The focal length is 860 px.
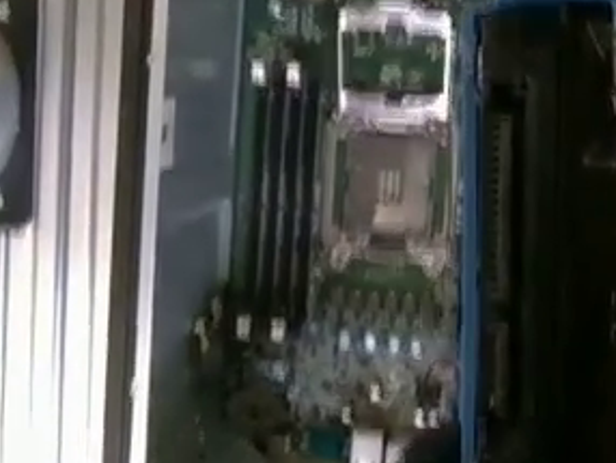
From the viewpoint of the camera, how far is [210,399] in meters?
0.487

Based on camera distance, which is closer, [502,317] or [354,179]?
[502,317]

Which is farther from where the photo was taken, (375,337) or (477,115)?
(375,337)

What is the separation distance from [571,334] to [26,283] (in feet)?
1.502

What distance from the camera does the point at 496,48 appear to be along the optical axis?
116mm

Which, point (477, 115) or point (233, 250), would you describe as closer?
point (477, 115)

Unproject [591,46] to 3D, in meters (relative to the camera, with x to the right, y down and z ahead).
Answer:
(0.039, -0.025, 0.112)

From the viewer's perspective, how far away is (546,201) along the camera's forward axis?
11.4 cm

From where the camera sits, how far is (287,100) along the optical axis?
493 mm

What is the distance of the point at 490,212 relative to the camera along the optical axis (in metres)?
0.116

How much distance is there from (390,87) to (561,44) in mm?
376

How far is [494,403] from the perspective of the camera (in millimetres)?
117

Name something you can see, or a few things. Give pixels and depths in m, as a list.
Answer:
- motherboard [365,205]: 0.496 m

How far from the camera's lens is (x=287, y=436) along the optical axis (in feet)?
1.598

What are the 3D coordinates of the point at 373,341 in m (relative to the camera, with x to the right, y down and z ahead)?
(0.038, 0.062, 0.497)

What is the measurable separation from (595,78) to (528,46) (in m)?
0.010

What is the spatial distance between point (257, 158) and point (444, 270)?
12.6 cm

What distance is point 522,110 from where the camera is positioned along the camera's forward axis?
0.377ft
